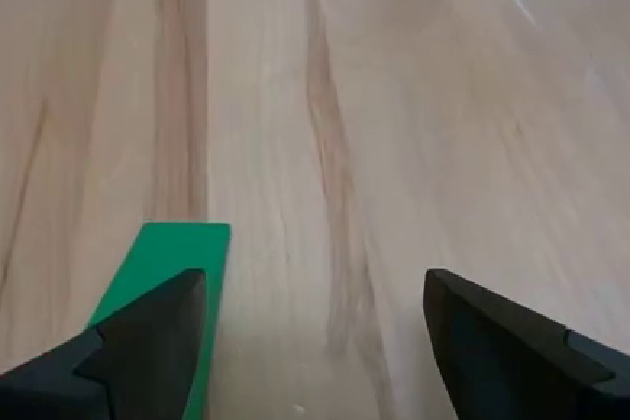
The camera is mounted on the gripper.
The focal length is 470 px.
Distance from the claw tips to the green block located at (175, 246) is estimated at 0.053 m.
